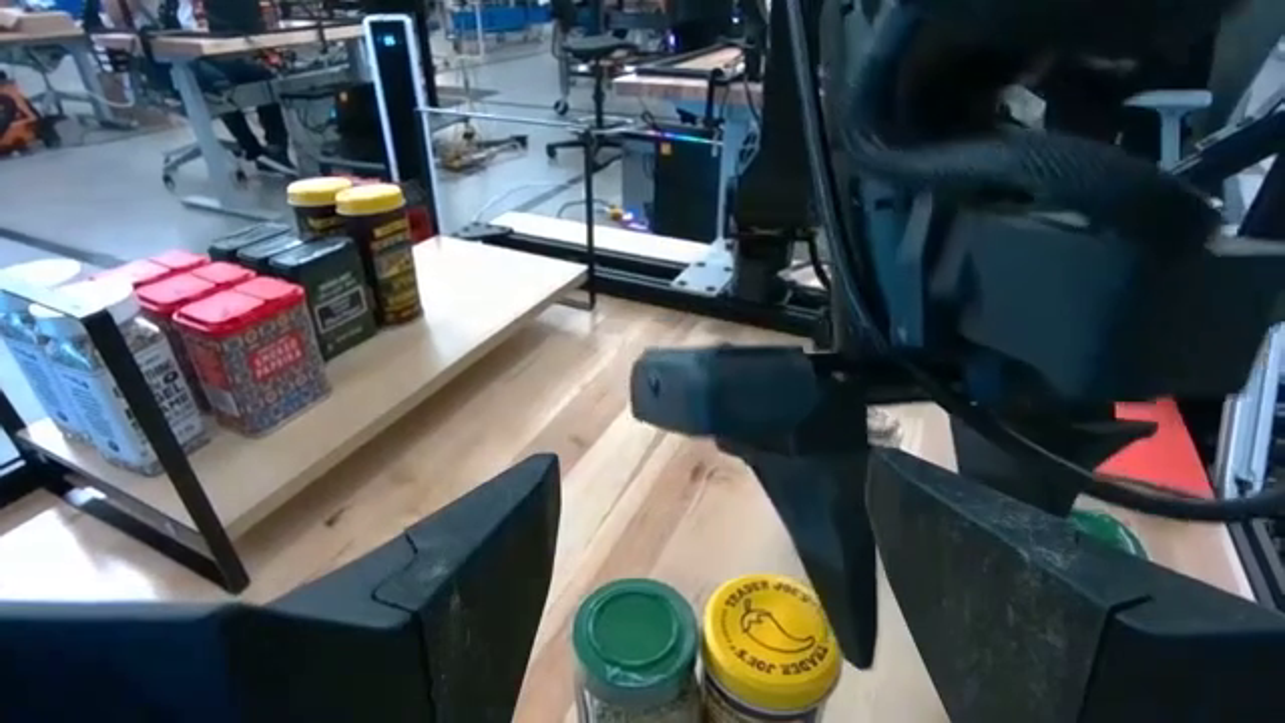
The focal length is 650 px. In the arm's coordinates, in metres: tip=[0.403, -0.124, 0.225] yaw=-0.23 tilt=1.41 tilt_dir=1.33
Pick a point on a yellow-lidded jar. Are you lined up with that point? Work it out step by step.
Yellow-lidded jar: at (769, 649)
Going straight down, the gripper lands: below the image
Gap right in the image ≈ 0.036 m
Gap up in the image ≈ 0.059 m
Image right, in the arm's axes = (cos(yaw), sin(yaw)) = (cos(-0.23), sin(-0.23)) = (0.974, -0.228)
Image up, in the arm's axes = (-sin(yaw), cos(yaw)) = (0.228, 0.974)
Move = gap right · image right + gap up · image up = 0.036 · (0.974, -0.228) + 0.059 · (0.228, 0.974) = (0.049, 0.049) m
New position = tip + move = (0.403, -0.124) + (0.049, 0.049) = (0.452, -0.075) m
Length of the move = √(0.049² + 0.049²) = 0.069 m
Lined up (within 0.02 m)? 0.069 ≥ 0.02, so no
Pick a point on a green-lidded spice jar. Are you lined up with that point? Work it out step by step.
Green-lidded spice jar: at (635, 619)
Going straight down, the gripper lands: below the image
Gap right in the image ≈ -0.010 m
Gap up in the image ≈ 0.070 m
Image right, in the arm's axes = (cos(yaw), sin(yaw)) = (cos(-0.23), sin(-0.23)) = (0.974, -0.228)
Image up, in the arm's axes = (-sin(yaw), cos(yaw)) = (0.228, 0.974)
Move = gap right · image right + gap up · image up = -0.010 · (0.974, -0.228) + 0.070 · (0.228, 0.974) = (0.006, 0.070) m
New position = tip + move = (0.403, -0.124) + (0.006, 0.070) = (0.409, -0.054) m
Length of the move = √(0.006² + 0.070²) = 0.070 m
Lined up (within 0.02 m)? 0.070 ≥ 0.02, so no
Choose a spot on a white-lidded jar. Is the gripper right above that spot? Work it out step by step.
White-lidded jar: at (47, 272)
Going straight down, the gripper lands: below the image
Gap right in the image ≈ -0.356 m
Gap up in the image ≈ 0.264 m
Image right, in the arm's axes = (cos(yaw), sin(yaw)) = (cos(-0.23), sin(-0.23)) = (0.974, -0.228)
Image up, in the arm's axes = (-sin(yaw), cos(yaw)) = (0.228, 0.974)
Move = gap right · image right + gap up · image up = -0.356 · (0.974, -0.228) + 0.264 · (0.228, 0.974) = (-0.287, 0.338) m
New position = tip + move = (0.403, -0.124) + (-0.287, 0.338) = (0.116, 0.214) m
Length of the move = √((-0.287)² + 0.338²) = 0.443 m
Lined up (within 0.02 m)? 0.443 ≥ 0.02, so no
